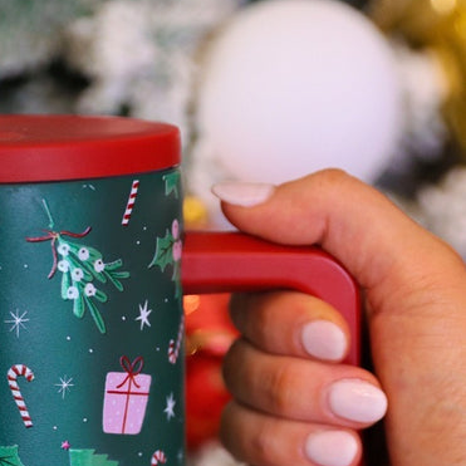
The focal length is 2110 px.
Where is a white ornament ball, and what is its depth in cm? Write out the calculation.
Location: (300, 92)
Endpoints: (200, 99), (398, 84)
Apparent size = sqrt((398 - 200)**2 + (99 - 84)**2) = 199 px
True size ~ 6.6 cm
Depth = focal length * true size / apparent size = 2110 * 6.6 / 199 = 70.0 cm
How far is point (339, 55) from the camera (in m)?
0.69
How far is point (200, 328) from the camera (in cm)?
72.9
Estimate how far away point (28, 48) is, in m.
0.74
